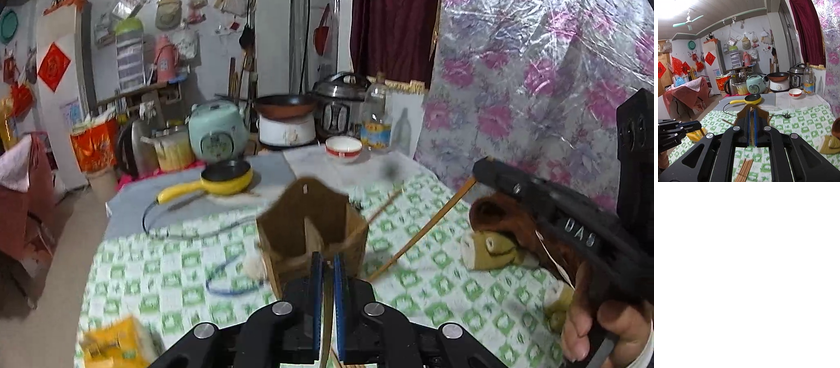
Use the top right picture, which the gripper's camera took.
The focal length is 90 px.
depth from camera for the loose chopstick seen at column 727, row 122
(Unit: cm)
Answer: I'd say 55.4 cm.
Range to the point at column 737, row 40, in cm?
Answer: 222.3 cm from the camera.
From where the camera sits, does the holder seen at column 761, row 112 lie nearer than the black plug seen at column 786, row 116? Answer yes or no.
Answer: Yes
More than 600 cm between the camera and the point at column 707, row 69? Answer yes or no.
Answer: No
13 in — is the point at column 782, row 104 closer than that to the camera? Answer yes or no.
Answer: No
